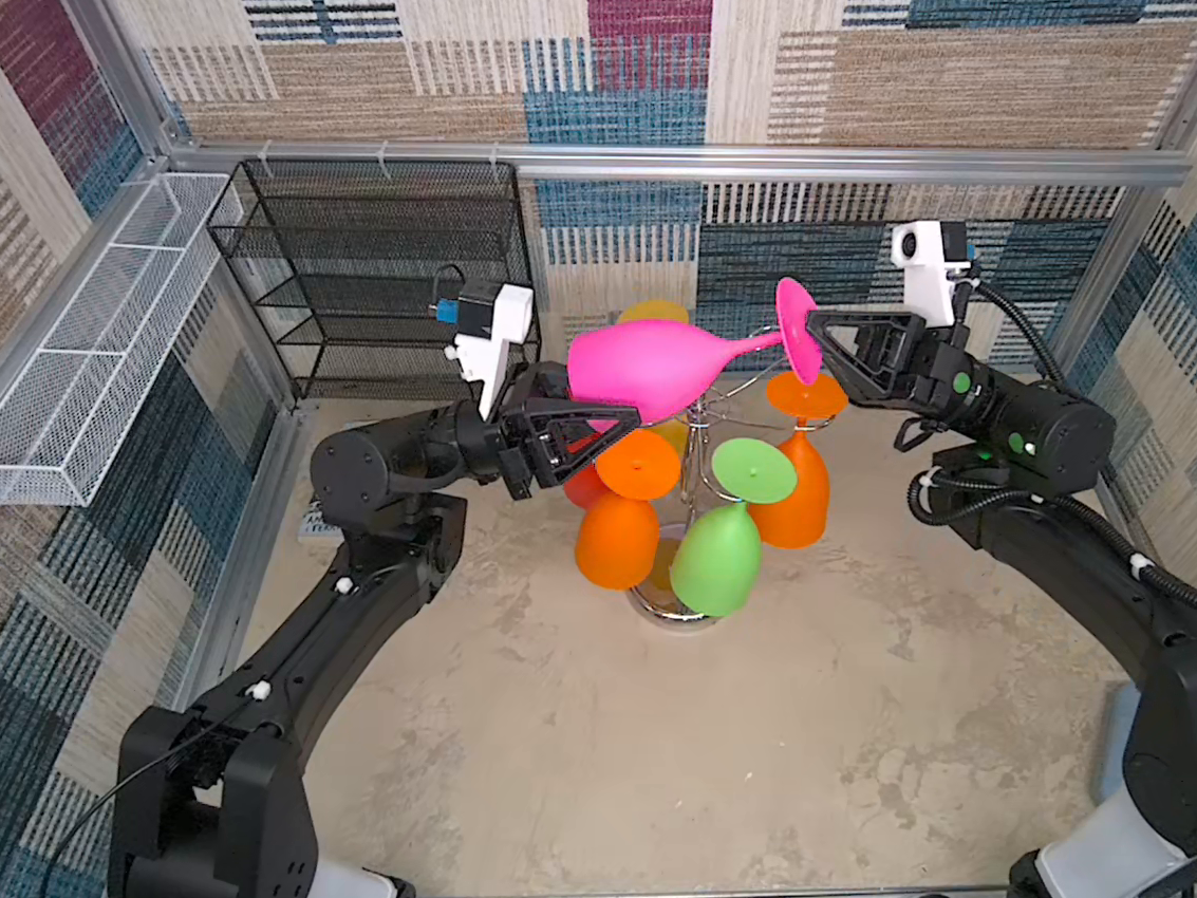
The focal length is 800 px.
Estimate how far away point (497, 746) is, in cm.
87.9
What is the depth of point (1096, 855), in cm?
59.4
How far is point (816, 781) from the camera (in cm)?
85.3
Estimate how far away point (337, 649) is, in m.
0.507
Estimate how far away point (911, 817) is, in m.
0.831
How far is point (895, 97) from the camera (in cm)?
94.2
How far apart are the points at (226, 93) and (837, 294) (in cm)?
82.2
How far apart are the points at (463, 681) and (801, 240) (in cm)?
72.5
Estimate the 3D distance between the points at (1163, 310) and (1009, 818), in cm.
65.5
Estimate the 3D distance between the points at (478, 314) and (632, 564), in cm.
34.1
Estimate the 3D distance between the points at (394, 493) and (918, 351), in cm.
38.3
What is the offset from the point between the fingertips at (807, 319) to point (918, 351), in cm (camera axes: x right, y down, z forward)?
8.0, 2.3, -0.2
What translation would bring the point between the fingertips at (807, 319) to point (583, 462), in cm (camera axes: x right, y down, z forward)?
-16.2, 10.4, -0.8
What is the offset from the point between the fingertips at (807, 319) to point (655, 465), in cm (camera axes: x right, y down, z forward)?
-10.9, 10.8, 11.9
